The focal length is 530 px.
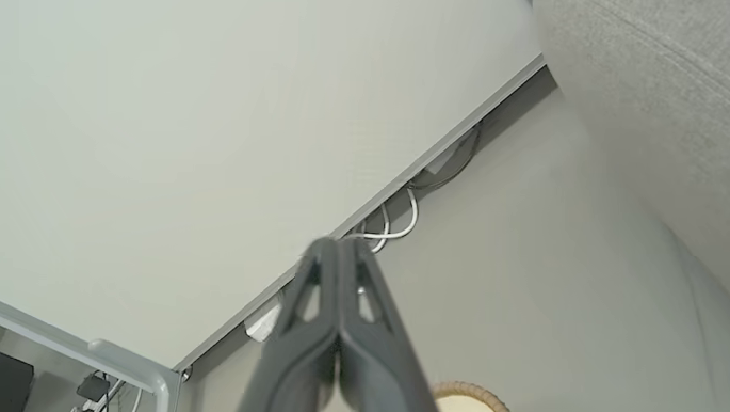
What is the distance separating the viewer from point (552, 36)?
40.2cm

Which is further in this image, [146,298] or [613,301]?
[146,298]

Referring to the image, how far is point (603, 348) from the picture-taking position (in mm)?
554

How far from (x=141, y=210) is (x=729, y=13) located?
2.571 feet

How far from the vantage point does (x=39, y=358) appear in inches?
78.23

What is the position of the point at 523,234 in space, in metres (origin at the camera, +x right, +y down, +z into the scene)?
(0.215, 0.039, 0.717)

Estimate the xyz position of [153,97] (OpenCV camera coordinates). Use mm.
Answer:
(-294, -150, 713)

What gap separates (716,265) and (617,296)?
27.5cm

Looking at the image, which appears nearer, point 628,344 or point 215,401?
point 628,344

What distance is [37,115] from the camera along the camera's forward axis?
698mm

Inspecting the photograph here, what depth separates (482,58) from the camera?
0.766 m

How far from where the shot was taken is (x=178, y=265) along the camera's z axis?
887mm

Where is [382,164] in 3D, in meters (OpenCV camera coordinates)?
(0.025, -0.066, 0.842)

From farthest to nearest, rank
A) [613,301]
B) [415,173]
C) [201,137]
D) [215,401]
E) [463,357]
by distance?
1. [215,401]
2. [415,173]
3. [201,137]
4. [463,357]
5. [613,301]

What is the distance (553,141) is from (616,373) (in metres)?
0.360

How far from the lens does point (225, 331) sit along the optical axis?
99.9 cm

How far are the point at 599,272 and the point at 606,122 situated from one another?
299 mm

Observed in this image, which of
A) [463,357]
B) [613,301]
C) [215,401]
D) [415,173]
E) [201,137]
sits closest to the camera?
[613,301]

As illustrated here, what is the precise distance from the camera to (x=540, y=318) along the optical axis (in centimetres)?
62.6

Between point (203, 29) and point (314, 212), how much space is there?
13.23 inches

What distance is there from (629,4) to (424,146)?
54.3cm

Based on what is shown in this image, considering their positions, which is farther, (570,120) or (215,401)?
(215,401)

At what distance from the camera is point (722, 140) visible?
0.765ft
